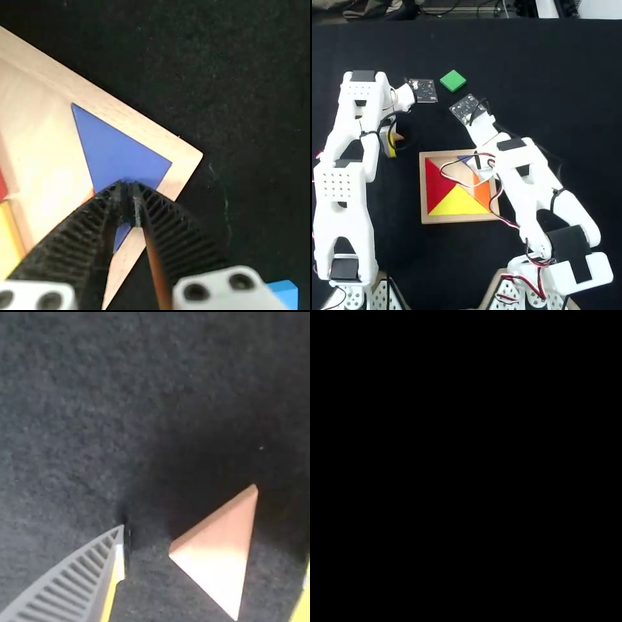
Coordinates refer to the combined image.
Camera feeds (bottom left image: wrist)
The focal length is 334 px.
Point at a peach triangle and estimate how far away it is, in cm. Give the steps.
Position in the image: (217, 546)
Opposite edges: (173, 540), (248, 553)
Size in pixels = √((248 − 173)² + (553 − 540)²) = 76 px
Actual size ≈ 2.5 cm
Depth = focal length × actual size / size in pixels = 334 × 2.5 / 76 = 11.0 cm
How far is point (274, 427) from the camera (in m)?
0.095
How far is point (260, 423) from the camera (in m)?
0.095
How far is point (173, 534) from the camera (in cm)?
11.3
